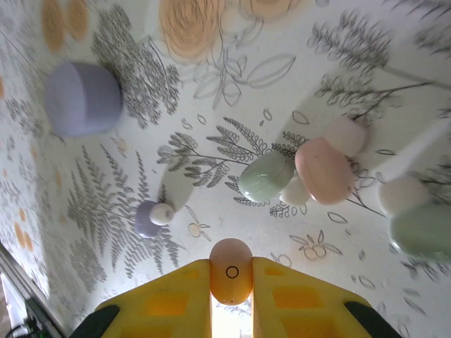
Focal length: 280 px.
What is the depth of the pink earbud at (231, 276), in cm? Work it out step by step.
True size: about 2.1 cm
Opposite edges: (231, 238), (231, 305)
Apparent size = 305 - 238 = 67 px
Distance from the camera = focal length * true size / apparent size = 280 * 2.1 / 67 = 8.8 cm
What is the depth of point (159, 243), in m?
0.17
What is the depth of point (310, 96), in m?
0.09
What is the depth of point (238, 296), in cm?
8.6
